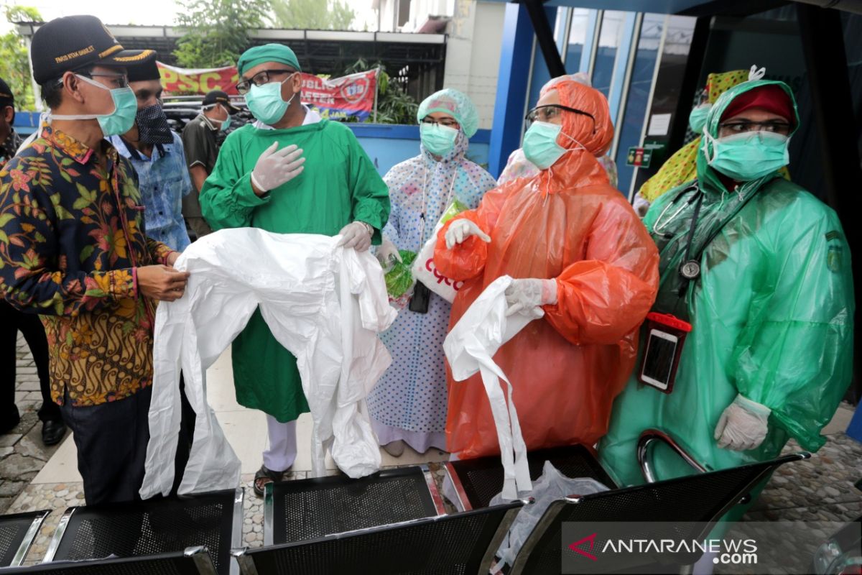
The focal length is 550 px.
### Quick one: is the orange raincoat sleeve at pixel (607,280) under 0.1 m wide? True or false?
False

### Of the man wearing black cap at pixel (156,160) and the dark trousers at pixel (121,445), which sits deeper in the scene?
The man wearing black cap

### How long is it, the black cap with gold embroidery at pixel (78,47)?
Roughly 0.26 m

